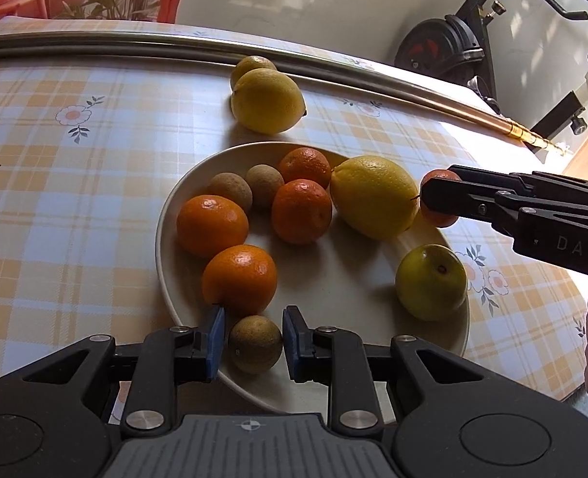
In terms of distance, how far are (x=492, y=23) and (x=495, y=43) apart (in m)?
0.099

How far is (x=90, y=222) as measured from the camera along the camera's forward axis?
19.4 centimetres

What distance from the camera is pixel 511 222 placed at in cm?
14.4

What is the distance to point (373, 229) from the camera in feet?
0.768

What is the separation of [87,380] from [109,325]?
0.350ft

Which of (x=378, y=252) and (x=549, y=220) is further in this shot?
(x=378, y=252)

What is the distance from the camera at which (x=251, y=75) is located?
0.883 feet

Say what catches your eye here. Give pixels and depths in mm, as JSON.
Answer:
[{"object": "small brown fruit", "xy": [255, 344], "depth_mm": 136}]

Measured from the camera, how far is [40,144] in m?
0.216

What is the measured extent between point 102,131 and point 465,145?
0.441 metres

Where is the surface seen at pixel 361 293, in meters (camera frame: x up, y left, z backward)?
(-0.034, -0.042, -0.223)

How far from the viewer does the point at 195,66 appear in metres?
0.354

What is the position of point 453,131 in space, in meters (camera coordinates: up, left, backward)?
(0.147, -0.228, -0.463)

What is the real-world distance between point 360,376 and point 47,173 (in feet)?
0.764

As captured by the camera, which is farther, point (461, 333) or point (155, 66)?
point (155, 66)

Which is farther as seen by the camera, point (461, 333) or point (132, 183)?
point (132, 183)

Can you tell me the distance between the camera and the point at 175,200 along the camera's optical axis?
192 millimetres

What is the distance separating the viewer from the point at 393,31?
1.445m
